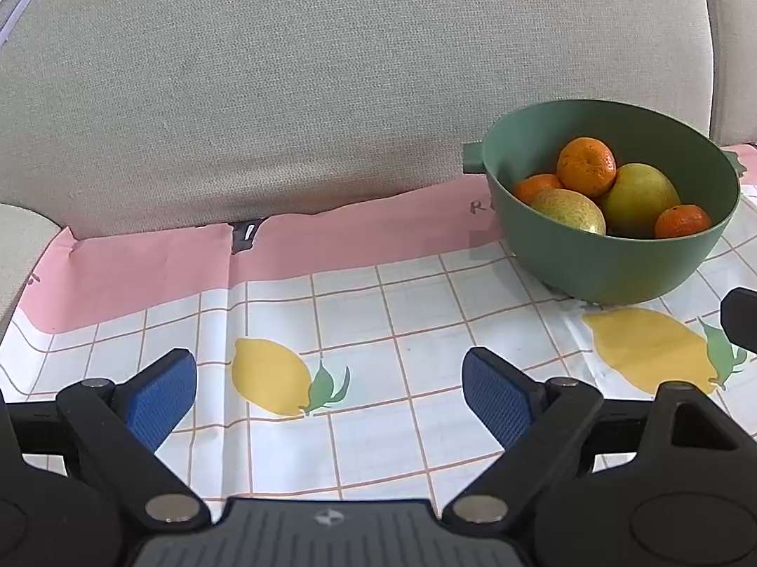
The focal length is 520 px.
In terms of actual physical length, which is longer, the green bowl seen at x=592, y=268 or the yellow fruit seen at x=269, y=376?
(a) the yellow fruit
(b) the green bowl
(b)
If the camera stays put, does the green bowl seen at x=592, y=268 need to go right or left to end up horizontally centred?
(a) left
(b) right
(a)
To bring the green bowl seen at x=592, y=268 to the lemon-print cloth seen at x=331, y=334, should the robot move it toward the left or the right side of the image?
(a) right
(b) left
(b)
Direction in the image for moving the lemon-print cloth seen at x=331, y=334 to the topmost orange seen at x=584, y=167? Select up or down.
(a) down
(b) up
(b)
Against the lemon-print cloth seen at x=331, y=334, is the topmost orange seen at x=584, y=167 positioned right or left in this shot?
(a) left
(b) right
(b)
